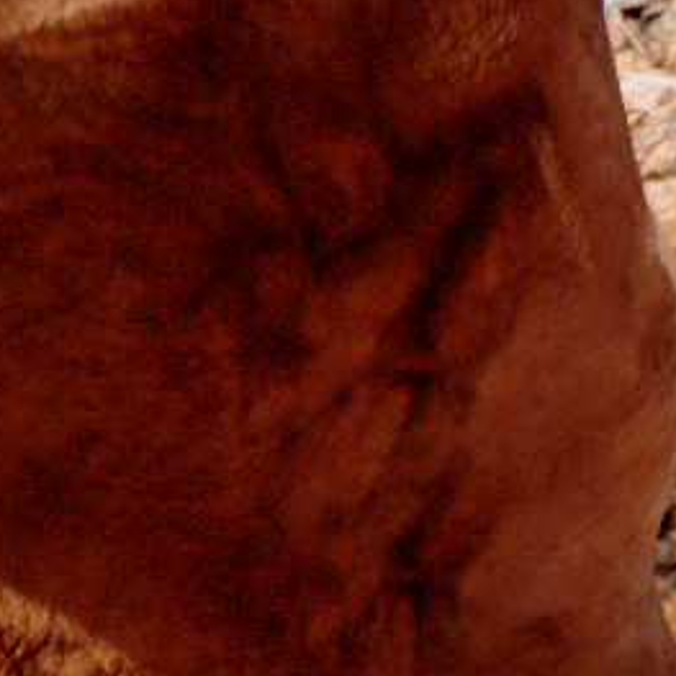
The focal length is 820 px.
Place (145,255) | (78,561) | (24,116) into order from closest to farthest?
1. (24,116)
2. (145,255)
3. (78,561)

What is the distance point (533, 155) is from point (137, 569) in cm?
310

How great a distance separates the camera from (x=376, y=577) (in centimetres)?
509

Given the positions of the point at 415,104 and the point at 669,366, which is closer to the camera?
the point at 415,104

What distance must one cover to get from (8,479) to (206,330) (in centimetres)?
126

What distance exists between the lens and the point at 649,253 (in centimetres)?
589

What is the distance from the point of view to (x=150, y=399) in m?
4.15

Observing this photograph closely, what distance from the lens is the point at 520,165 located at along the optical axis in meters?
4.70

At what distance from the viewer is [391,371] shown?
4.70 m

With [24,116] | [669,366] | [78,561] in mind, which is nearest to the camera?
[24,116]

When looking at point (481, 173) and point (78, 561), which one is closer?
point (78, 561)

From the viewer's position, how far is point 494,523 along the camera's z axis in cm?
554

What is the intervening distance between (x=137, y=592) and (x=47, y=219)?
2.02 metres

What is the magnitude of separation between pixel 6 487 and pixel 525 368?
3.10m

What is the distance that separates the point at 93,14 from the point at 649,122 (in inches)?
1058

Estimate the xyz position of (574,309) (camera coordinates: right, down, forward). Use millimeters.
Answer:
(1404, -121, 5202)

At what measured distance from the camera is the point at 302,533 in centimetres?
474

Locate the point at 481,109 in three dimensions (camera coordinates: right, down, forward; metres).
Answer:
(0.71, -1.11, 4.51)

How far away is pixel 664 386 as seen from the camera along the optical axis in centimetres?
617

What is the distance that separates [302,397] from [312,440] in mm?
287

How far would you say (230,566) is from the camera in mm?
4543

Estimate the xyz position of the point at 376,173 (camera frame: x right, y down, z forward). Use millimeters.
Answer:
(170, -775, 4312)

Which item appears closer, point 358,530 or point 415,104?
point 415,104
